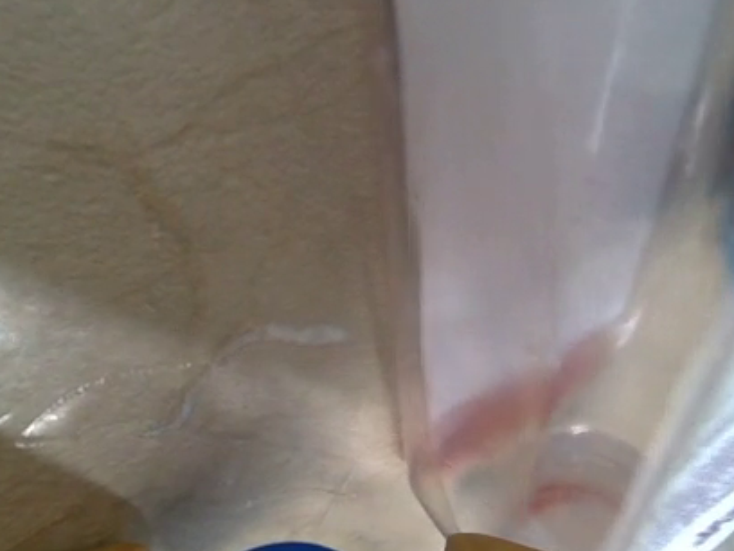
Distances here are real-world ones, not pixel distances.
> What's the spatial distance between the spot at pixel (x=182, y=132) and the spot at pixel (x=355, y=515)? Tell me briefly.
~9.0 centimetres
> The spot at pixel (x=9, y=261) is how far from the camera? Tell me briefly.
5.7 centimetres or so.
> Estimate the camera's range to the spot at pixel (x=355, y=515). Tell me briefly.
12.9 centimetres, roughly.
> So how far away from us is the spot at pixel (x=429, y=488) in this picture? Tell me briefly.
Its depth is about 14.4 centimetres.
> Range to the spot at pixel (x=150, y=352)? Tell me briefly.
The depth is 7.3 centimetres.
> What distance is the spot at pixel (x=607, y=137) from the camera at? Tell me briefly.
Maybe 11.1 centimetres.
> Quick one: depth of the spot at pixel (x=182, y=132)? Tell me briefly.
Depth: 6.2 centimetres.
